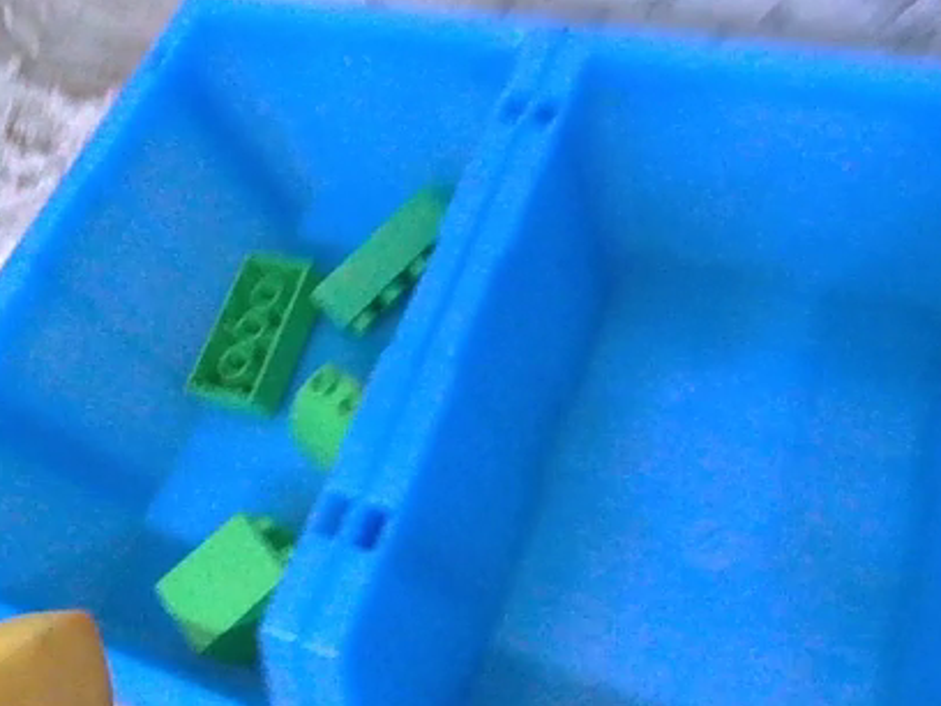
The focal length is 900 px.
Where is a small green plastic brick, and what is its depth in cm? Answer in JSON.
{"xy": [259, 338], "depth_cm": 36.5}
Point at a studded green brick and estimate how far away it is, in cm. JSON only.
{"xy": [217, 587], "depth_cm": 30.3}
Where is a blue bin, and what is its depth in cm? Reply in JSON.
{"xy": [792, 356], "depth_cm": 33.8}
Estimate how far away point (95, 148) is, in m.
0.311
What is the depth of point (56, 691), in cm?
8.5
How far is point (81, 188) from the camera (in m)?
0.304
